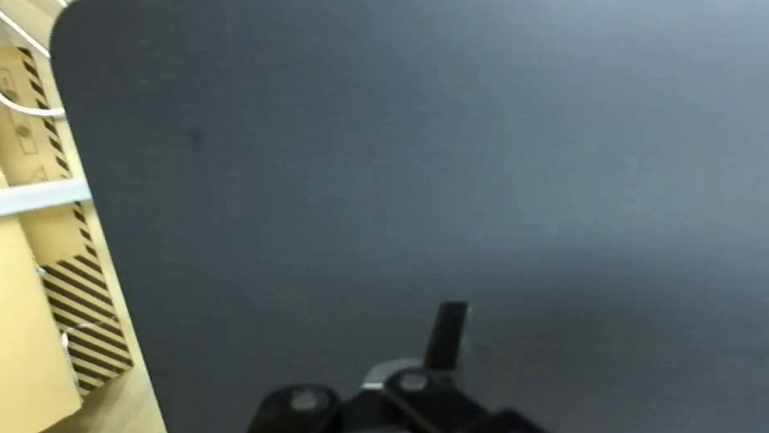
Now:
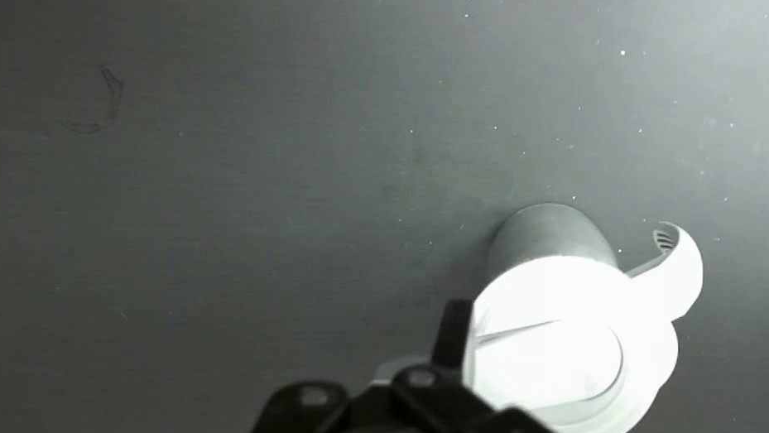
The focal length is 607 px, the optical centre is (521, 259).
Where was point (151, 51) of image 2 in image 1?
[510, 312]
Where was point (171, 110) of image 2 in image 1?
[543, 354]
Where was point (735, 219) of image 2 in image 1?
out of view
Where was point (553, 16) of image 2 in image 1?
out of view
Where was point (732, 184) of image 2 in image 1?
out of view
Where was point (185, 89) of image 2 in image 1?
[550, 333]
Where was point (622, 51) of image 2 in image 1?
out of view
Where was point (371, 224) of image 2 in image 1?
[758, 392]
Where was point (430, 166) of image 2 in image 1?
out of view
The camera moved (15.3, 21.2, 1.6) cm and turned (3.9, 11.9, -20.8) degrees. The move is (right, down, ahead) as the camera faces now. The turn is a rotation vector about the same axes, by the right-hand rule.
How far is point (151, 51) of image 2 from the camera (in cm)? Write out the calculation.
Same point in image 1: (510, 312)
Lens distortion: small
With the camera's turn undone = (510, 312) rotated by (-3.9, -11.9, 20.8) degrees = (357, 324)
Disparity in y = 324 - 51 = 273 px
Pixels from centre = 324 - 259 = 65 px
Depth = (focal length * move down - pixels from centre * move ahead) / disparity = (607 * 21.2 - 65 * 1.6) / 273 = (12868.4 - 104) / 273 = 12764.4 / 273 = 46.8 cm
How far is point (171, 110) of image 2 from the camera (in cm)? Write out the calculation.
Same point in image 1: (543, 354)
Lens distortion: small
With the camera's turn undone = (543, 354) rotated by (-3.9, -11.9, 20.8) degrees = (374, 377)
Disparity in y = 377 - 110 = 267 px
Pixels from centre = 377 - 259 = 118 px
Depth = (focal length * move down - pixels from centre * move ahead) / disparity = (607 * 21.2 - 118 * 1.6) / 267 = (12868.4 - 188.8) / 267 = 12679.6 / 267 = 47.5 cm
